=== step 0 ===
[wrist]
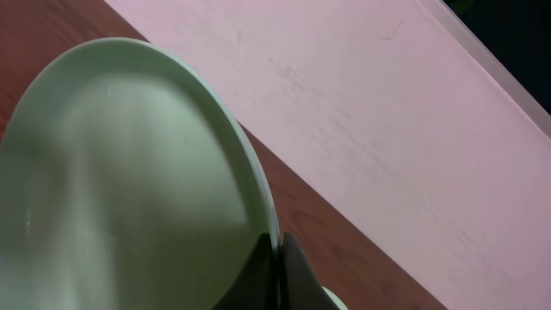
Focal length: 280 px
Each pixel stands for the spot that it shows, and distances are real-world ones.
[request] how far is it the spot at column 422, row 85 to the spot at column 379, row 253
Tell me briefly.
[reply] roughly 0.357 m
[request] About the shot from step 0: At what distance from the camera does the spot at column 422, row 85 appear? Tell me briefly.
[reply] Close to 0.435 m.
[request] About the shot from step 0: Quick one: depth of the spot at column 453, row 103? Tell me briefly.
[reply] Looks like 0.434 m.
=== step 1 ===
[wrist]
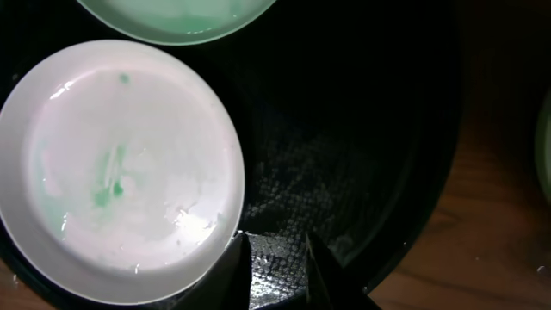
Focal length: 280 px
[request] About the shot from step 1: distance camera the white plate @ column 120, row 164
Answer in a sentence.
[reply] I'd say 0.208 m.
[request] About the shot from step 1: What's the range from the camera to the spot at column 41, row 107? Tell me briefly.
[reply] Depth: 0.207 m.
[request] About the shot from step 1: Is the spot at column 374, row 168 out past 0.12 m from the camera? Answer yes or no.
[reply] yes
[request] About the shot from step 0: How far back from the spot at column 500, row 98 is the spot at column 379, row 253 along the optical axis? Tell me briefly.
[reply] 0.177 m more distance.
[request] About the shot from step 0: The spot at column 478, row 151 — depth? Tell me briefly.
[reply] Depth: 0.455 m.
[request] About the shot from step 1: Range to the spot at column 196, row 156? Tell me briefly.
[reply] Around 0.202 m.
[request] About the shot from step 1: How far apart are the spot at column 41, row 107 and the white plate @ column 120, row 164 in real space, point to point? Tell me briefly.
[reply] Around 0.073 m, point to point.
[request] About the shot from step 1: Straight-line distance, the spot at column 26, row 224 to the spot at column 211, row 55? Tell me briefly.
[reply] Just about 0.199 m.
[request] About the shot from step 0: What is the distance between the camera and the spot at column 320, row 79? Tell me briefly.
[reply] Estimated at 0.472 m.
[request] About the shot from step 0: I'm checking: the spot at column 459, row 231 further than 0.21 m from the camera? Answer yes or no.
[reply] yes
